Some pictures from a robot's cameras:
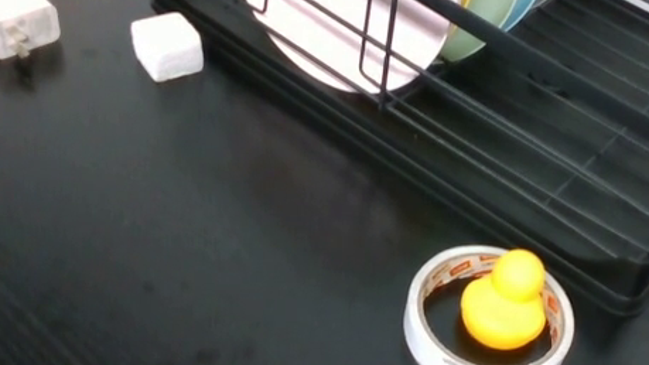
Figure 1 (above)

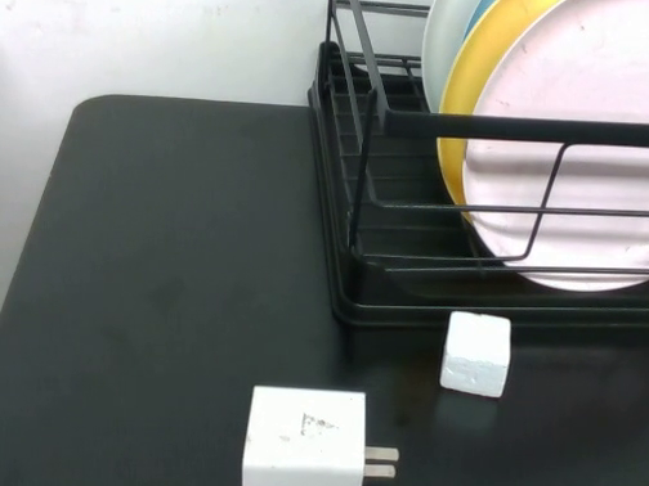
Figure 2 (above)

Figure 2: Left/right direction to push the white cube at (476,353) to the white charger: left.
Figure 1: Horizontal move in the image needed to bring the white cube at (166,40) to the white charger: left.
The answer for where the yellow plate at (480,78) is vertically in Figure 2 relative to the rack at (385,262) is up.
